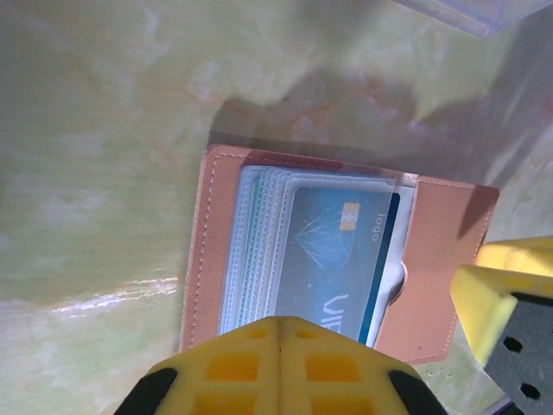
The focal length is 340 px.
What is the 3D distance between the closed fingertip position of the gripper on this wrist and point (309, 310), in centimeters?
3.9

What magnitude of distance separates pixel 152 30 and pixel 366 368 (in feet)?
0.320

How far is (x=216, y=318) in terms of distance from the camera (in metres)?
0.122

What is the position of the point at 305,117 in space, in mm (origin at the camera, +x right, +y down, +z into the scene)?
(11, -33, 126)

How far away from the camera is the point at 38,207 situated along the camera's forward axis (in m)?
0.088

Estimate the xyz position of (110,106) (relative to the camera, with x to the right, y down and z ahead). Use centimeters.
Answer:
(-4.5, -2.7, 9.1)

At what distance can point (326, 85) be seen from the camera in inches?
5.00

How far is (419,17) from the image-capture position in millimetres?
144

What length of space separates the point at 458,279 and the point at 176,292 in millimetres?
126

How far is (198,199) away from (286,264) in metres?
0.038

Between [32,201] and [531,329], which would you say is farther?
[531,329]

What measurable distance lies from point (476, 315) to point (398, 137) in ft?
0.274

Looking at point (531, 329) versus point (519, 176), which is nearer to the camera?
point (531, 329)

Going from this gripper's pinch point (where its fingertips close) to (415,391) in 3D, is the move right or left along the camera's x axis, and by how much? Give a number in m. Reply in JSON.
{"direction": "right", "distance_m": 0.023}

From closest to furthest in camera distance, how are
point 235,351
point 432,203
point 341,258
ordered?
point 235,351
point 341,258
point 432,203

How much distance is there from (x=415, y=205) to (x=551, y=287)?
5.8 cm

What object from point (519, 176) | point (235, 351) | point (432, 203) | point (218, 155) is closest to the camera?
point (235, 351)

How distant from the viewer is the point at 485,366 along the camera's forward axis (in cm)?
13.5

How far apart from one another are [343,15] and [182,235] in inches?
3.83

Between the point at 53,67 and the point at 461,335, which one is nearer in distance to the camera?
the point at 53,67

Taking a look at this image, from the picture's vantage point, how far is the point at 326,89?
128mm

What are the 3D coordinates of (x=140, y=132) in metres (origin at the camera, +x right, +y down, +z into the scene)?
(-0.039, -0.021, 0.097)

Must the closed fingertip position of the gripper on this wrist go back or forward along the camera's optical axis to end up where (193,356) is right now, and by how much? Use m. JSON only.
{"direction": "back", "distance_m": 0.026}

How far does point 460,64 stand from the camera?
0.168 m

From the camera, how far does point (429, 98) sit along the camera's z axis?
0.162 meters

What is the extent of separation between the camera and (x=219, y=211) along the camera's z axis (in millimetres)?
114

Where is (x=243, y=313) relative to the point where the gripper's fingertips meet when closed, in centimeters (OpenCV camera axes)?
(-1.3, 0.8, 2.7)
